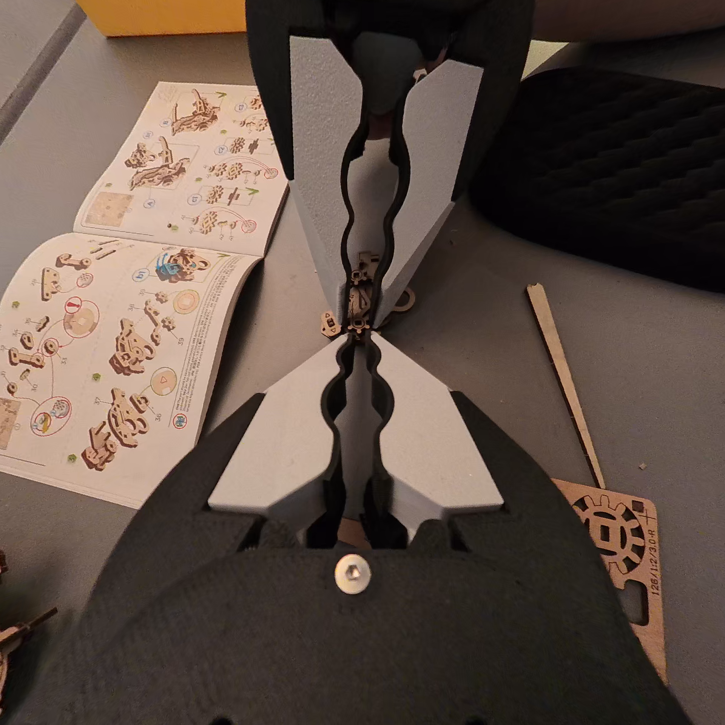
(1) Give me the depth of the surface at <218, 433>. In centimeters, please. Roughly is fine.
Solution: ~8 cm.
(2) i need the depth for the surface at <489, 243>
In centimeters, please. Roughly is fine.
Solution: ~18 cm.
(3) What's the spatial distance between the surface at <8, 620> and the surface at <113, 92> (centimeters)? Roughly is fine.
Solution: ~37 cm.
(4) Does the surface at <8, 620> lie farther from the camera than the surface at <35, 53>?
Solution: No.
